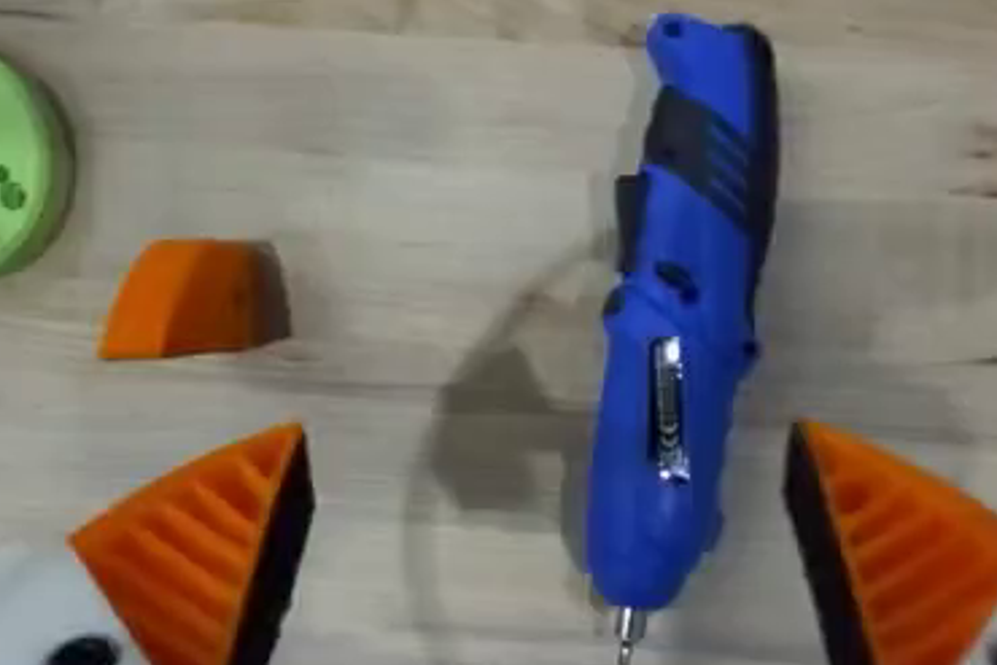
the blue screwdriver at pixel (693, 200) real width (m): 0.05
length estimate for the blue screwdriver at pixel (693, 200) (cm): 20
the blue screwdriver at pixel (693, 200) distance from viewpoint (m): 0.33
